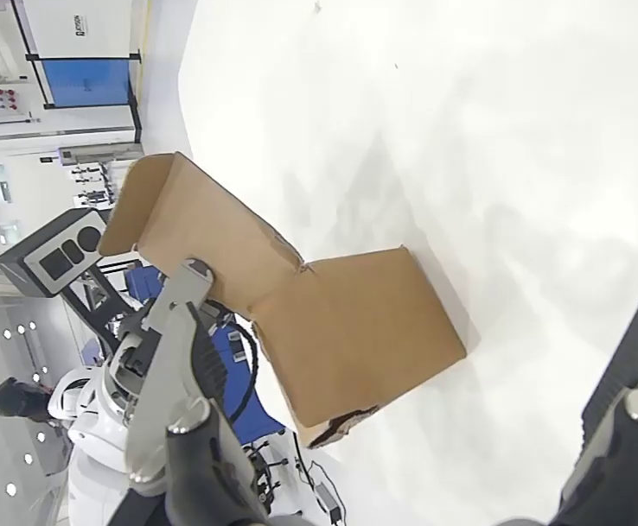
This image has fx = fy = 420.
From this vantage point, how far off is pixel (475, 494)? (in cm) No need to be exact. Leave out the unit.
26
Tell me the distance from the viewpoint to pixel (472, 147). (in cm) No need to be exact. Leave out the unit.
21
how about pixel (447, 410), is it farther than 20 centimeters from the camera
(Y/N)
Y
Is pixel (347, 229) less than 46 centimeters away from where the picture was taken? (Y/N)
Y
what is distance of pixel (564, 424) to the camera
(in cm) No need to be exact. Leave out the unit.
19
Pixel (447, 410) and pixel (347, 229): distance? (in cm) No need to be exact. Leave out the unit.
16
